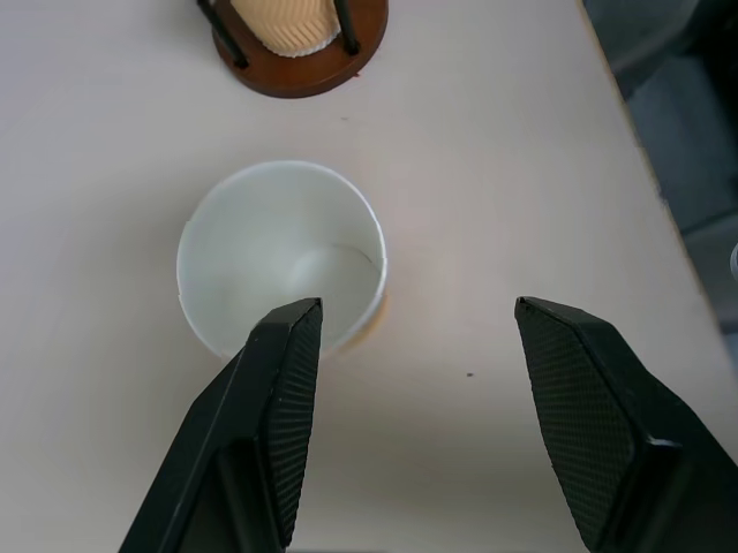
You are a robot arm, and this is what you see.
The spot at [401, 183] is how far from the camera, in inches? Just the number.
9.5
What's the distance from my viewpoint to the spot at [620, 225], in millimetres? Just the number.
224
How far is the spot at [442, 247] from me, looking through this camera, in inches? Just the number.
9.1
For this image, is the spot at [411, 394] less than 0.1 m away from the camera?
nope
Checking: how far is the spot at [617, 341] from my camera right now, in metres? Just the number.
0.074
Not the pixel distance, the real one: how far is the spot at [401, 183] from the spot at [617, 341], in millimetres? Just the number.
179
